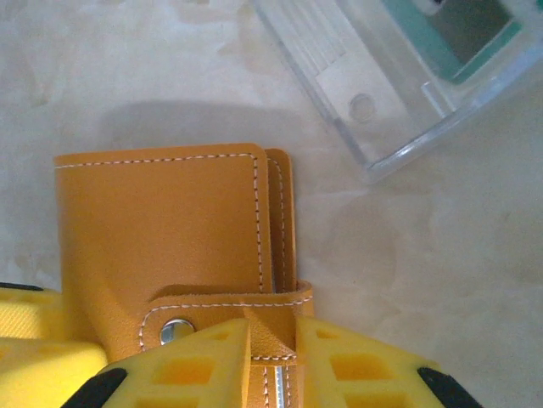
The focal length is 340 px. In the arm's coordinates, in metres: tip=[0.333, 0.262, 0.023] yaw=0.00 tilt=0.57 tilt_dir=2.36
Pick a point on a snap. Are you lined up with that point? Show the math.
Snap: at (177, 330)
Spot straight below the gripper: (273, 333)
Error right in the picture ≈ -0.023 m
Error up in the picture ≈ 0.002 m
Picture right, in the arm's axes = (cos(yaw), sin(yaw)) = (cos(0.00), sin(0.00)) = (1.000, 0.000)
Picture up, in the arm's axes = (-sin(yaw), cos(yaw)) = (0.000, 1.000)
Move = error right × picture right + error up × picture up = -0.023 × (1.000, 0.000) + 0.002 × (0.000, 1.000) = (-0.023, 0.002) m
New position = tip + move = (0.333, 0.262) + (-0.023, 0.002) = (0.310, 0.264) m
Distance to move = √((-0.023)² + 0.002²) = 0.023 m
Lined up (within 0.02 m)? 0.023 ≥ 0.02, so no
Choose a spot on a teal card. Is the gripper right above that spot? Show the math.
Teal card: at (454, 30)
Spot straight below the gripper: (273, 333)
Error right in the picture ≈ 0.042 m
Error up in the picture ≈ 0.066 m
Picture right, in the arm's axes = (cos(yaw), sin(yaw)) = (cos(0.00), sin(0.00)) = (1.000, 0.000)
Picture up, in the arm's axes = (-sin(yaw), cos(yaw)) = (0.000, 1.000)
Move = error right × picture right + error up × picture up = 0.042 × (1.000, 0.000) + 0.066 × (0.000, 1.000) = (0.042, 0.066) m
New position = tip + move = (0.333, 0.262) + (0.042, 0.066) = (0.375, 0.328) m
Distance to move = √(0.042² + 0.066²) = 0.078 m
Lined up (within 0.02 m)? 0.078 ≥ 0.02, so no
